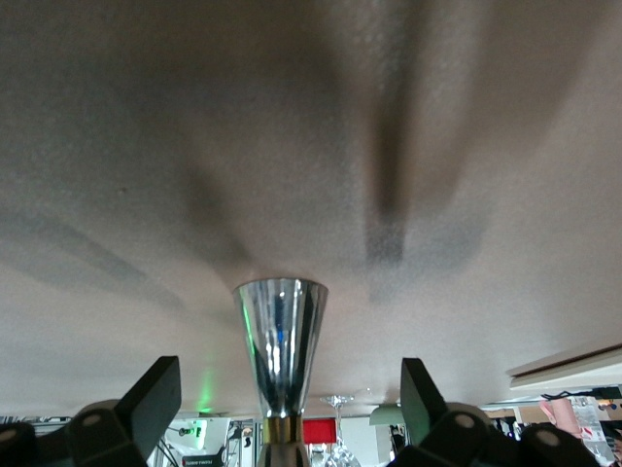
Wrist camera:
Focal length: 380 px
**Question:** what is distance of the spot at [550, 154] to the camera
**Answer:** I'd estimate 8.4 centimetres.

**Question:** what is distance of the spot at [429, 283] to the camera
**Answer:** I'd estimate 15.9 centimetres.

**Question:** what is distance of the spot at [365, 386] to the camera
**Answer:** I'd estimate 56.2 centimetres.

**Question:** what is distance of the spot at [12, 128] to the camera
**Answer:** I'd estimate 6.9 centimetres.

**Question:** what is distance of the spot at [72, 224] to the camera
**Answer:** I'd estimate 10.1 centimetres.

